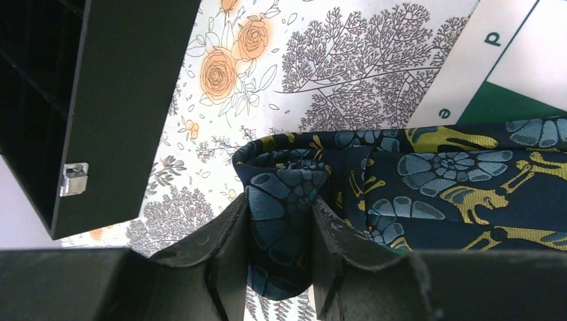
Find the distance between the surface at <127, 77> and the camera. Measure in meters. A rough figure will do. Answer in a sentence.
From the lens, the surface at <127, 77> is about 0.22 m away.

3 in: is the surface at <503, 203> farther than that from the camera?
yes

